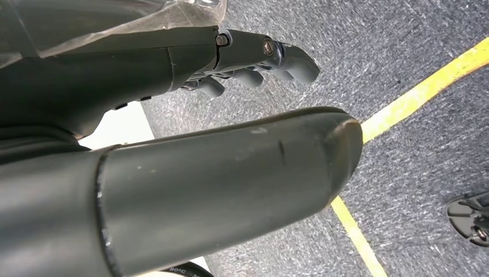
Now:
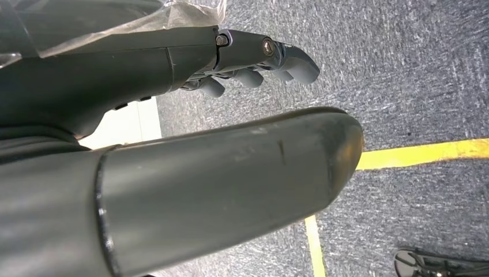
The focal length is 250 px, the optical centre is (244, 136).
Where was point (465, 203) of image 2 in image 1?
[487, 121]
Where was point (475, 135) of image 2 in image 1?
[459, 51]
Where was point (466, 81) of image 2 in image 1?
[425, 10]
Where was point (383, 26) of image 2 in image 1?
[332, 3]
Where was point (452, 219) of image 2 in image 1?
[484, 144]
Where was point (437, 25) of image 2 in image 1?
out of view
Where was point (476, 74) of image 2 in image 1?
out of view
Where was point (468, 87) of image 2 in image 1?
[429, 13]
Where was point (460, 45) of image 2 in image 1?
out of view
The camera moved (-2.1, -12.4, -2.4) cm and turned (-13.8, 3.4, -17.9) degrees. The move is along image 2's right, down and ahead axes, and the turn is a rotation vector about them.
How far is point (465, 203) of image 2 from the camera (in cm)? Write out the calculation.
Same point in image 1: (487, 121)
Lens distortion: small
Without the rotation = (487, 121) rotated by (13.8, -3.4, 17.9) degrees = (464, 134)
Disparity in y = 134 - 203 = -69 px
Pixels from centre = 134 - 136 = -2 px
Depth = (focal length · move down - pixels from centre · move ahead) / disparity = (250 · (-12.4) - (-2) · (-2.4)) / (-69) = (-3100 - 4.8) / (-69) = -3104.8 / (-69) = 45.0 cm
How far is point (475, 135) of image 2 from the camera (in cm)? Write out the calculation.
Same point in image 1: (459, 51)
Lens distortion: small
Without the rotation = (459, 51) rotated by (13.8, -3.4, 17.9) degrees = (475, 59)
Disparity in y = 59 - 135 = -76 px
Pixels from centre = 59 - 136 = -77 px
Depth = (focal length · move down - pixels from centre · move ahead) / disparity = (250 · (-12.4) - (-77) · (-2.4)) / (-76) = (-3100 - 184.8) / (-76) = -3284.8 / (-76) = 43.2 cm
